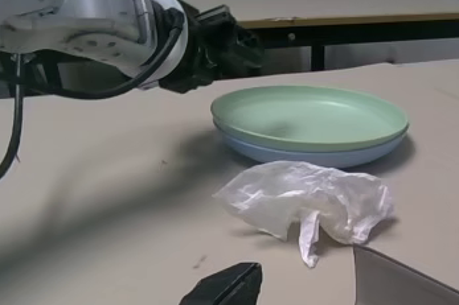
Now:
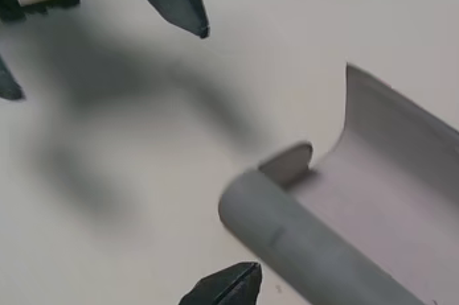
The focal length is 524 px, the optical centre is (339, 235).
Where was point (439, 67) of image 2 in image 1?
[439, 244]
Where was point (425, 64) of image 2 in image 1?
[425, 242]
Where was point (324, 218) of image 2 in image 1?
out of view
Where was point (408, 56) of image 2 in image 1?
[409, 236]
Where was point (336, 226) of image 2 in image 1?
out of view
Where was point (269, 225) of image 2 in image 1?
out of view
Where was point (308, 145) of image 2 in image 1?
out of view
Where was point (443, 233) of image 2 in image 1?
out of view
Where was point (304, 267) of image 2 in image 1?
out of view
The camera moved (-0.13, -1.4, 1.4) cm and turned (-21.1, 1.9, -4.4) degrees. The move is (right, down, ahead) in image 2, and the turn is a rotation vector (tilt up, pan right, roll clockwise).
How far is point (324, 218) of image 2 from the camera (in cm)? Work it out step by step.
In image 1: out of view, so can't triangulate
Depth by eye ≈ 24.7 cm
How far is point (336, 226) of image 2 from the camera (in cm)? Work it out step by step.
In image 1: out of view, so can't triangulate
Depth by eye ≈ 24.5 cm
